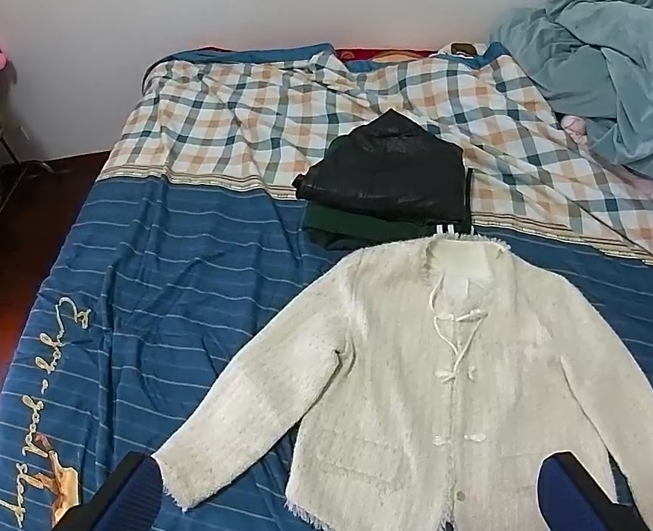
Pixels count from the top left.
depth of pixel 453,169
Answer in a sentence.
The depth is 0.805 m.

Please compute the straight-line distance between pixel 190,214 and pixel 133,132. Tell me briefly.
Somewhere around 0.369 m.

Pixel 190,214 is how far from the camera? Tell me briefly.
Roughly 0.919 m.

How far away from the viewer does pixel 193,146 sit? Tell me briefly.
Approximately 1.042 m.

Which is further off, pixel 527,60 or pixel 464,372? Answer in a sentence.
That's pixel 527,60.

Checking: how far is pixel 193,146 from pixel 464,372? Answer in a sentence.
It comes to 0.787 m.

